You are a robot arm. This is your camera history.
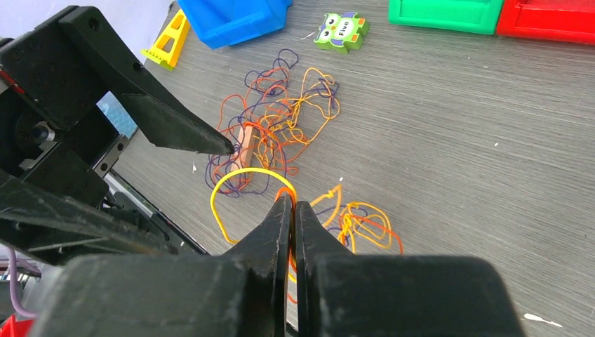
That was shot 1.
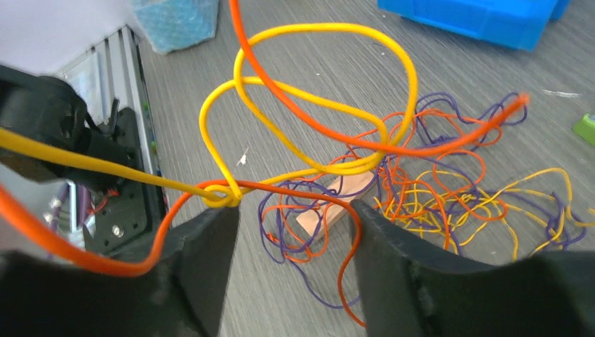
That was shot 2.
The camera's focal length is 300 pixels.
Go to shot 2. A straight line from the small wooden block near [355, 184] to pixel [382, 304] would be 17.6cm long.
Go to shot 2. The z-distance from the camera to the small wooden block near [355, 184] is 26.1cm.
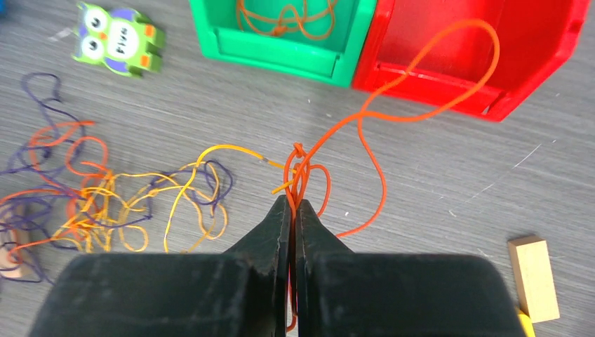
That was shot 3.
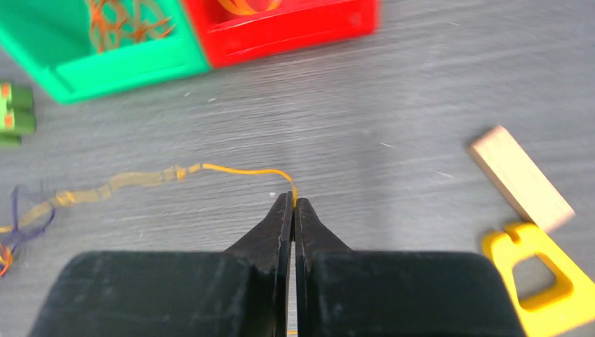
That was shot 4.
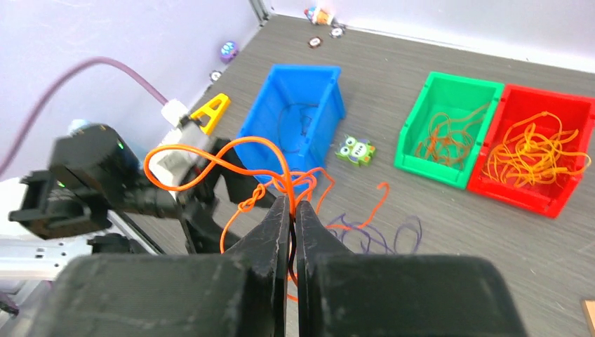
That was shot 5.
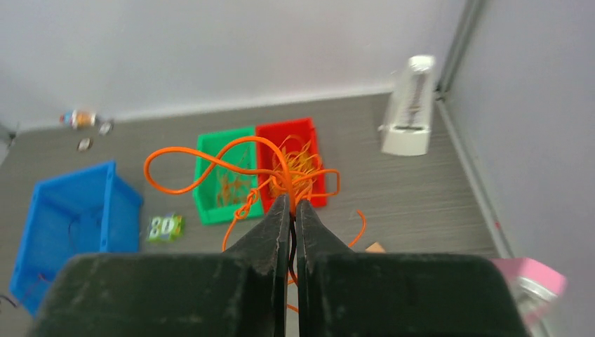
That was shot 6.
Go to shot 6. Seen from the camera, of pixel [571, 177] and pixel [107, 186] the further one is pixel [107, 186].
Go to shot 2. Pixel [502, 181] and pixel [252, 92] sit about 27.1cm from each other.
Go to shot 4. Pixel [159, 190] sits 24.7cm from the camera.
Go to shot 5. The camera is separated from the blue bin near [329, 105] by 59.0cm.
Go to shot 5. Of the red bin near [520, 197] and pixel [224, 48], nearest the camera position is the red bin near [520, 197].
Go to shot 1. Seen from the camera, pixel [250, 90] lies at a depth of 51.1cm.
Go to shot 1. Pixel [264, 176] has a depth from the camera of 45.4cm.
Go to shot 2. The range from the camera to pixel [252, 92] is 36.5cm.
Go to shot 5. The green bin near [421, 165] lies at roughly 51.4cm from the camera.
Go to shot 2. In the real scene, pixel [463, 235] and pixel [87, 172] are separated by 36.8cm, point to point.
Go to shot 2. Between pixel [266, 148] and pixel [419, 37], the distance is 20.0cm.
